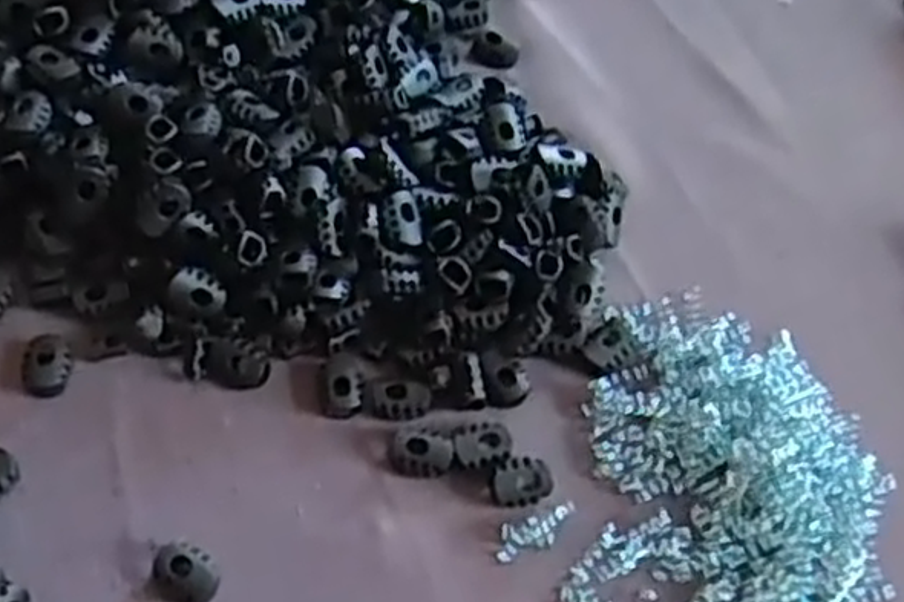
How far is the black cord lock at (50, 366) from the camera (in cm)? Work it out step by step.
Edges: (46, 333), (46, 399)
Physical span ≈ 2.4 cm
Span in pixels = 399 - 333 = 66 px
Focal length ≈ 1110 px
Depth = focal length × physical span / span in pixels = 1110 × 2.4 / 66 = 40.4 cm
